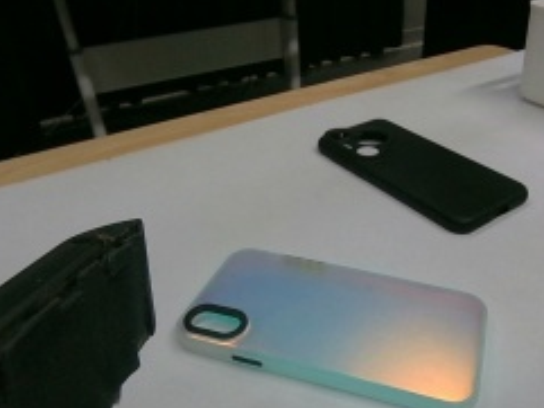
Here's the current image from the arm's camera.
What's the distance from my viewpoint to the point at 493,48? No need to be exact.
69 cm.
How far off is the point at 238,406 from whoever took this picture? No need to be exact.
21 cm.
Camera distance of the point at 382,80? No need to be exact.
61 cm.
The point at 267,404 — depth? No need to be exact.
21 cm.
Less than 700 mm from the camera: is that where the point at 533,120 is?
Yes.
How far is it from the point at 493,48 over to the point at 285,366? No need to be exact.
64 cm.
